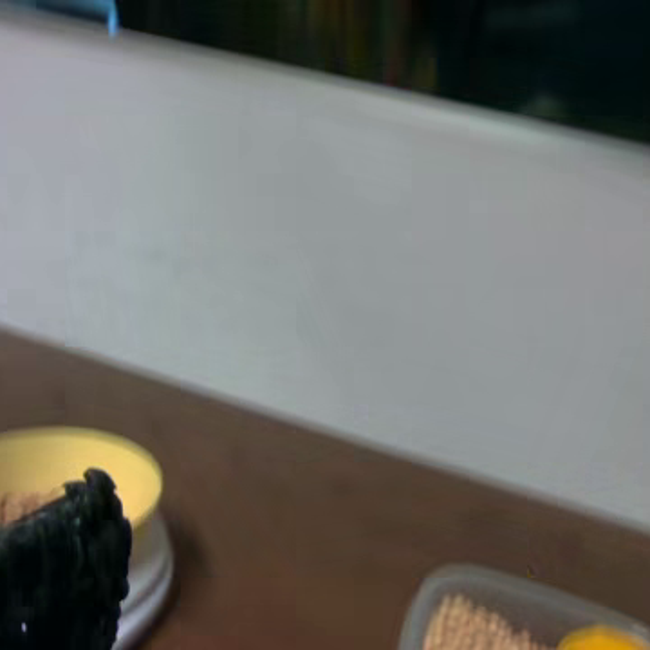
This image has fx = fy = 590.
Report the depth value at the bowl located at (27,459).
A. 9.8 inches
B. 14.2 inches
C. 20.6 inches
B
Which direction and how far sideways to align the fingertips with the bowl located at (27,459)?
A. left: 9.3 inches
B. right: 9.3 inches
A
